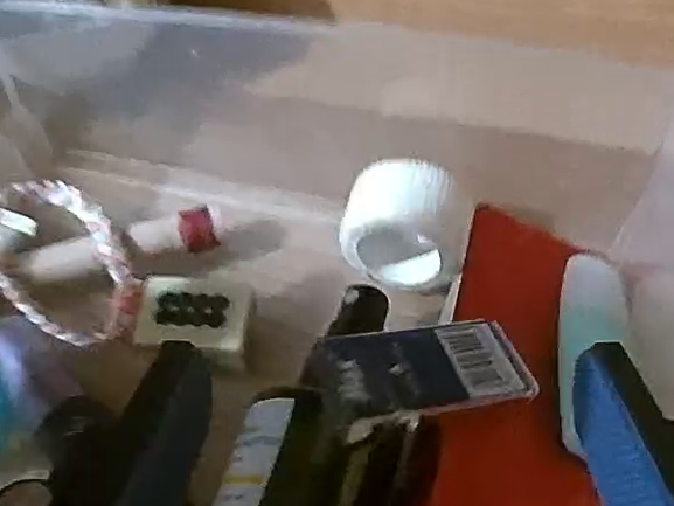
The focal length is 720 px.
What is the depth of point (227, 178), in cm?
26.8
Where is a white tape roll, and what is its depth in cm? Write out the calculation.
Location: (410, 213)
Opposite edges: (345, 209), (467, 240)
Apparent size = √((467 − 345)² + (240 − 209)²) = 126 px
Real size ≈ 3.8 cm
Depth = focal length × real size ÷ apparent size = 720 × 3.8 ÷ 126 = 21.7 cm
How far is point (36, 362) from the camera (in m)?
0.19
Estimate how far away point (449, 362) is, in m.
0.17
